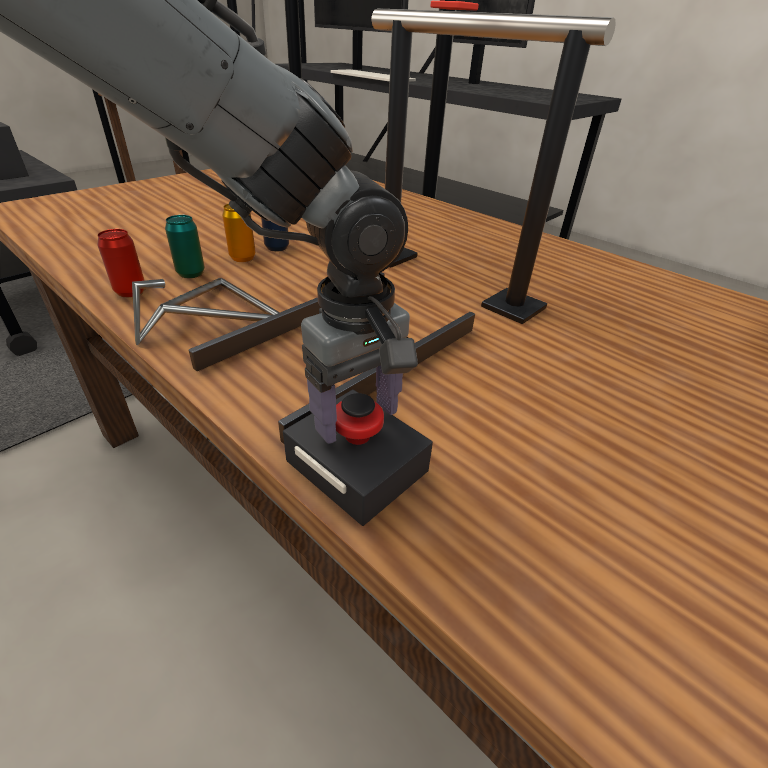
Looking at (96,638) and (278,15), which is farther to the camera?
(278,15)

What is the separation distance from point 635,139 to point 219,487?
3340mm

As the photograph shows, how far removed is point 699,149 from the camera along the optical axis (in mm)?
2894

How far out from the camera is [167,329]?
2.531 feet

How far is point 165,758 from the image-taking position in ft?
3.157

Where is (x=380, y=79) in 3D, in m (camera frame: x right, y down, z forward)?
(-0.016, -1.428, 2.196)

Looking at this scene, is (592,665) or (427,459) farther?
(427,459)

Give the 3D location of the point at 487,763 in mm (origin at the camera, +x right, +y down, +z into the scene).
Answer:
(217, 794, 980)

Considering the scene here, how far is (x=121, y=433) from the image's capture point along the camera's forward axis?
1625mm

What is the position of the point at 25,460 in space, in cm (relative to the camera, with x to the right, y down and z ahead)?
(-120.1, 25.6, 157.0)

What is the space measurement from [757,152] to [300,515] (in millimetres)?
3484

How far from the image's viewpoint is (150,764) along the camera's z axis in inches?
37.55

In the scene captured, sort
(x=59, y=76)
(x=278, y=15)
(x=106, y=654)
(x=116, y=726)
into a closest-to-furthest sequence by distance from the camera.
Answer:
(x=116, y=726)
(x=106, y=654)
(x=59, y=76)
(x=278, y=15)

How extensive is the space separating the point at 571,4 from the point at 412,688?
3.884 meters

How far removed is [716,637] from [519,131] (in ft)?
12.851

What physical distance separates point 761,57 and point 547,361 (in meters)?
3.076

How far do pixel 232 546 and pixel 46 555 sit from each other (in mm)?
504

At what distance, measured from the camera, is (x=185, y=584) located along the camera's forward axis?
1256 mm

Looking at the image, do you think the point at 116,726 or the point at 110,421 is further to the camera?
the point at 110,421

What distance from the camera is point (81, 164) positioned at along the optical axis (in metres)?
4.307

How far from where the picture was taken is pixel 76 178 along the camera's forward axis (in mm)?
4134

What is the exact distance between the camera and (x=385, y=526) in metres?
0.490

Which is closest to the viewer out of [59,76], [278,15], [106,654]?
[106,654]
